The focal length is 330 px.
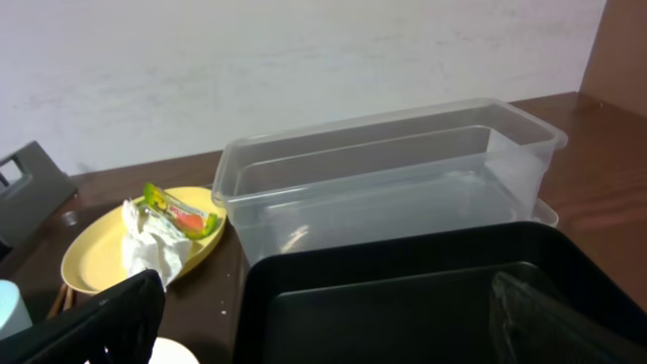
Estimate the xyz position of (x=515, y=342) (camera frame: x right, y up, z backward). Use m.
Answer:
(0.049, -0.041, -0.082)

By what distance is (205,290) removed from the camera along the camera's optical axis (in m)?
0.323

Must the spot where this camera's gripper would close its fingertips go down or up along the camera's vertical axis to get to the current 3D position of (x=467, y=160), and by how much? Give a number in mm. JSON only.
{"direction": "up", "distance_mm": 52}

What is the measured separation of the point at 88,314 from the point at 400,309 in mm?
251

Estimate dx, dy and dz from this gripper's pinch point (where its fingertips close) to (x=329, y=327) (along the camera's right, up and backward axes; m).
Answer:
(0.007, -0.086, -0.176)

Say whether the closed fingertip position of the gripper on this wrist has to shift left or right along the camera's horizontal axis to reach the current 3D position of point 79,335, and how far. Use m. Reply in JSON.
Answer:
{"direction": "left", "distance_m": 0.047}

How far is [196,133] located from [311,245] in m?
0.385

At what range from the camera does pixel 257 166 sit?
0.388 metres

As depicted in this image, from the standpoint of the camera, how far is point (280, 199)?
0.277 metres

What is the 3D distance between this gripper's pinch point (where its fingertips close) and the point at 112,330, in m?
0.051

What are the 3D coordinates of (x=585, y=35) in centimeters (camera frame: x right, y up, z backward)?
(46.9, 25.6, -57.4)

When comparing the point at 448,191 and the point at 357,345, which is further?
the point at 448,191

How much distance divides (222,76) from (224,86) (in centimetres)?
1.7

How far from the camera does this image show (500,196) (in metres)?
0.314

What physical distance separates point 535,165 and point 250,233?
26.1 centimetres

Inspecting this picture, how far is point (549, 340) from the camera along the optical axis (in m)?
0.070

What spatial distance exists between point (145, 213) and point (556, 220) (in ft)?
1.581

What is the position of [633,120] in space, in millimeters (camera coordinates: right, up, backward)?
(487, 93, -506)

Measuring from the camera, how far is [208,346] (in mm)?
270

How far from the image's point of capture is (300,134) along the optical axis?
38.3cm

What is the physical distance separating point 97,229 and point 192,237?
0.133 m

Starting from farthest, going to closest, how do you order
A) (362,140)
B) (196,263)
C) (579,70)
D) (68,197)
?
(579,70), (68,197), (362,140), (196,263)

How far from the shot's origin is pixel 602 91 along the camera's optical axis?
58.4 centimetres

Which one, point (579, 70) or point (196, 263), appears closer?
point (196, 263)

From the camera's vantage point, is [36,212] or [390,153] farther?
[36,212]

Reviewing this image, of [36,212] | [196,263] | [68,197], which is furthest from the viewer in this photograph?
[68,197]

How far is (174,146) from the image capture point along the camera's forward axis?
605 millimetres
